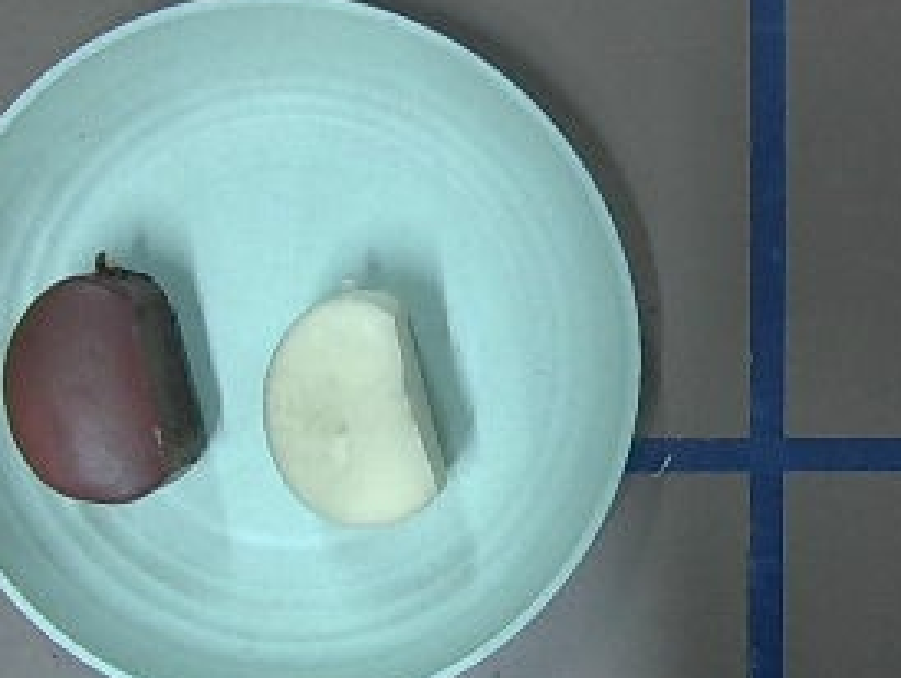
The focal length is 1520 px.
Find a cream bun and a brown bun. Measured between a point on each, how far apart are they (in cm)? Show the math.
Cream bun: at (356, 406), depth ≈ 40.2 cm
Brown bun: at (97, 386), depth ≈ 40.4 cm
Difference across the image ≈ 6.9 cm
Depth difference = 40.4 − 40.2 = 0.2 cm
Total distance = √(difference across the image² + depth difference²) = √(6.9² + 0.2²) = 6.9 cm
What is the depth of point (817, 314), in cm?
44.0
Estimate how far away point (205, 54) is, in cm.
42.6
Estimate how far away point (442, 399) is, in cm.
44.1
